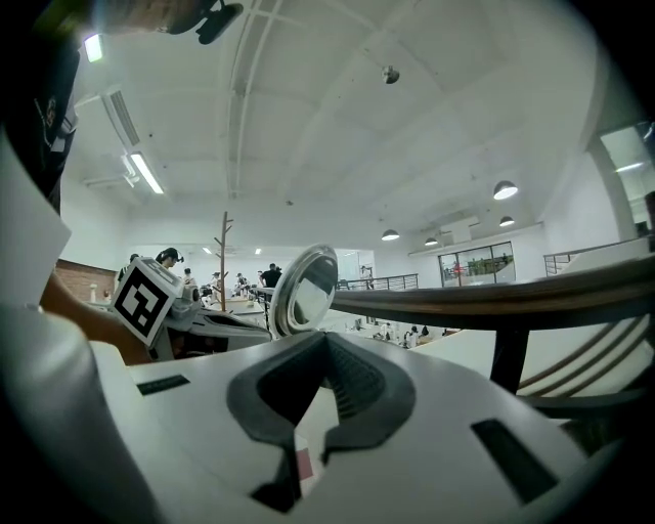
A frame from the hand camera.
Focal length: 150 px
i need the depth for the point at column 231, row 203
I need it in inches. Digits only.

146.3

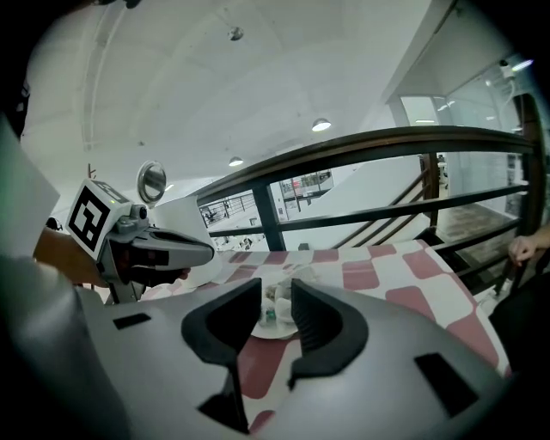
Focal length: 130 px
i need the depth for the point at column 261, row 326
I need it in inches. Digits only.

6.2

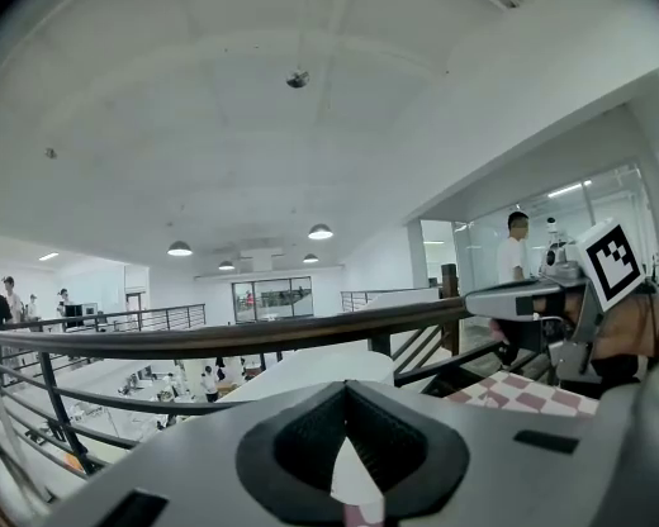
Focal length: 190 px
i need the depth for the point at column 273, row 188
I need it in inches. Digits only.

157.0

